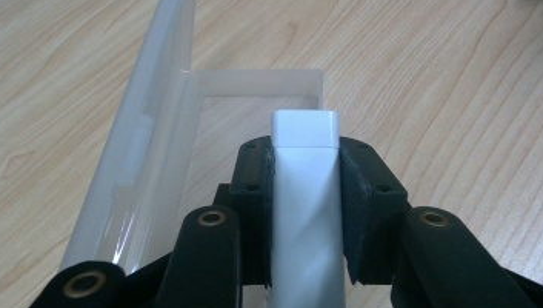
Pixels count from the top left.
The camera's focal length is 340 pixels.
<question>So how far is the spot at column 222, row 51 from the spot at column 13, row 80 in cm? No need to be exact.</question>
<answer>About 14 centimetres</answer>
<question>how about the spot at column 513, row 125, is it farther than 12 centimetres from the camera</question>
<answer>Yes</answer>
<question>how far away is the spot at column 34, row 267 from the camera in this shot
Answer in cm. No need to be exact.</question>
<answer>About 16 centimetres</answer>
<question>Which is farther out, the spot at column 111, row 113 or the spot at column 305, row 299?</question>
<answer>The spot at column 111, row 113</answer>
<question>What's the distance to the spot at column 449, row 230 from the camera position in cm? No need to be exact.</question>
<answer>About 7 centimetres</answer>
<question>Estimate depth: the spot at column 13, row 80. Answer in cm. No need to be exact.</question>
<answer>About 22 centimetres</answer>
